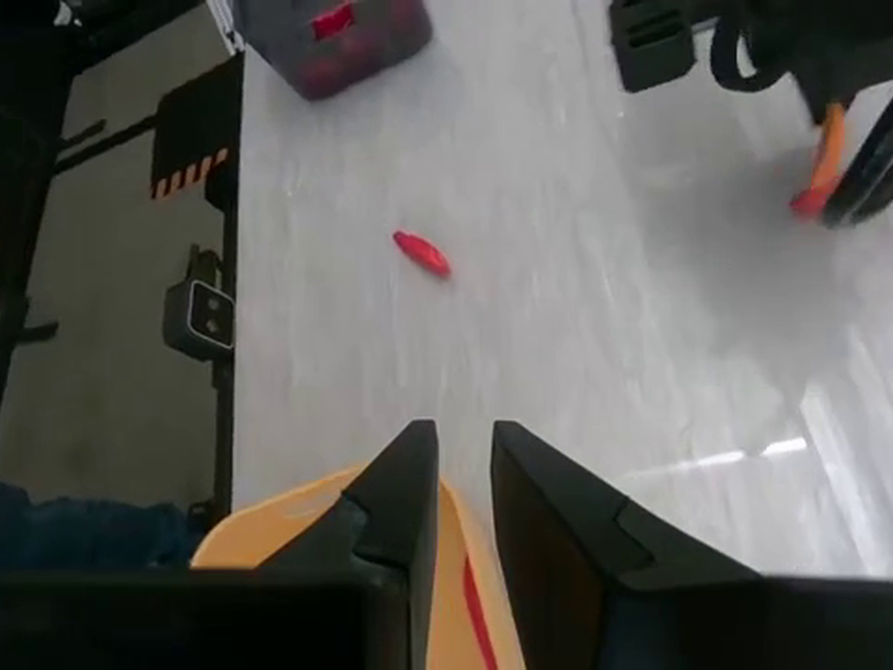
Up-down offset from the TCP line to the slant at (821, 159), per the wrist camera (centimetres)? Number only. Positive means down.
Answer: -3.5
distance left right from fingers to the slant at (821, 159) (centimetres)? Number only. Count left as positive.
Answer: -19.7
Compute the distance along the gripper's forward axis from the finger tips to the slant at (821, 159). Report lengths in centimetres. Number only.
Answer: 22.0
